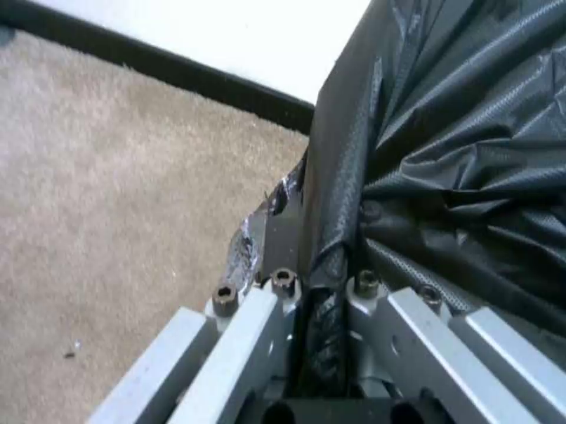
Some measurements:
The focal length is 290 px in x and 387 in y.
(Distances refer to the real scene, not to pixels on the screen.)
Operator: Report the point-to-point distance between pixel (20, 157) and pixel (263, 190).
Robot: It's about 40.6 centimeters.
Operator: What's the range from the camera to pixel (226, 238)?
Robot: Depth: 45.8 centimeters.
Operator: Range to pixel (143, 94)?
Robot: The camera is 55.2 centimeters from pixel (143, 94).
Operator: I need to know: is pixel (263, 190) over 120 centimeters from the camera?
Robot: no
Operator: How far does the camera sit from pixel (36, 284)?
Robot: Pixel (36, 284) sits about 40.3 centimeters away.
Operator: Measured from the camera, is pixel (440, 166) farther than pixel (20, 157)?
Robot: no
